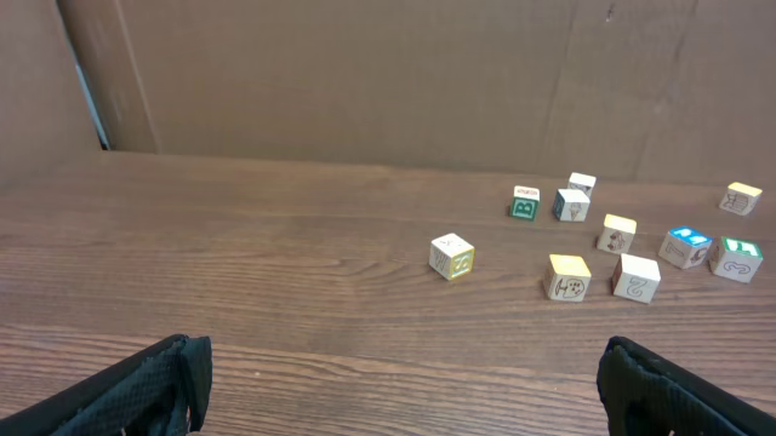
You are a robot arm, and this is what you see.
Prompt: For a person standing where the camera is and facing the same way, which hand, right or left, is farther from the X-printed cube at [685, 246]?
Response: left

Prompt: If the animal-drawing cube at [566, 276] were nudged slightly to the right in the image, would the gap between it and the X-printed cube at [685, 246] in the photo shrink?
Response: yes

